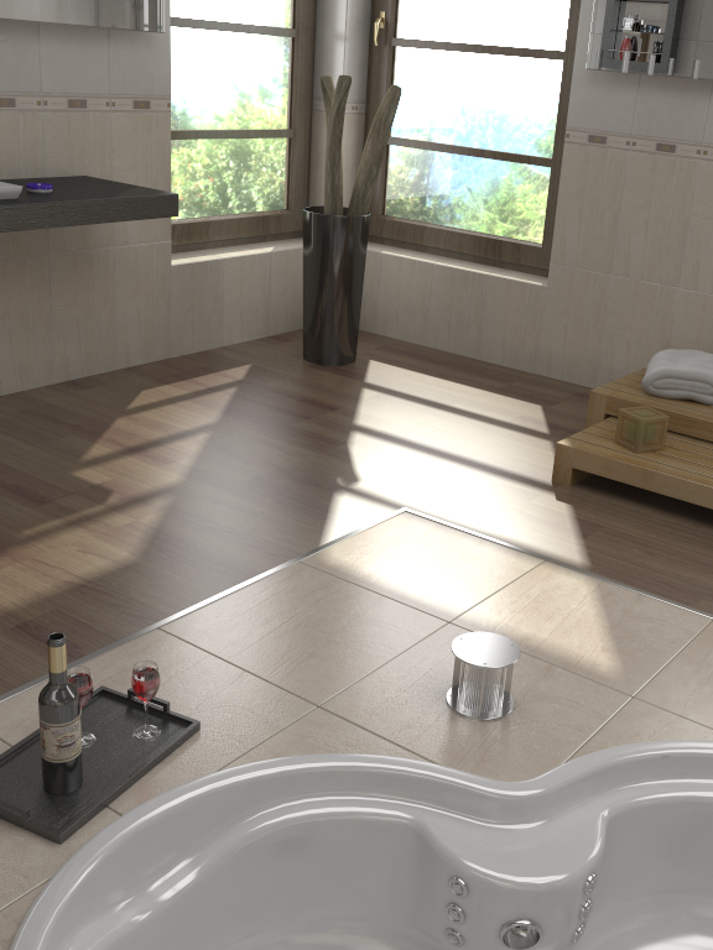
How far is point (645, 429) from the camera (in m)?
3.603
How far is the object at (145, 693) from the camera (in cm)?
214.9
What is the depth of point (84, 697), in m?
2.084
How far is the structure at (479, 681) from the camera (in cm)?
237.7
